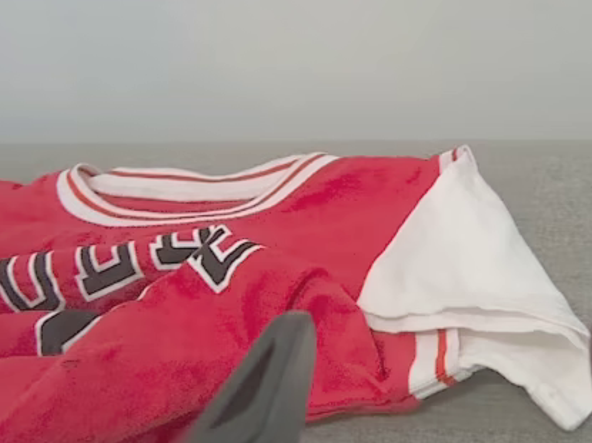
Please tell me the depth of the point at (x=33, y=252) as seen from the camera. Tell me briefly.
328 mm, roughly.

The point at (x=268, y=171) vs the point at (x=3, y=117), which is nearer the lens? Answer in a sentence.
It looks like the point at (x=268, y=171) is nearer.

From this vantage point, how far off is the point at (x=370, y=439)? Answer in a sentence.
The camera is 244 mm from the point at (x=370, y=439).

In this picture, how far from the camera is the point at (x=347, y=277)? Tell me briefly.
Roughly 293 mm from the viewpoint.

Is it the case that the point at (x=37, y=174) is closer to the camera than the point at (x=327, y=261)? Yes or no?
no

How much distance lies between the point at (x=347, y=277) and the point at (x=37, y=174), point to point? Tell me briefly.
Around 269 mm, point to point.

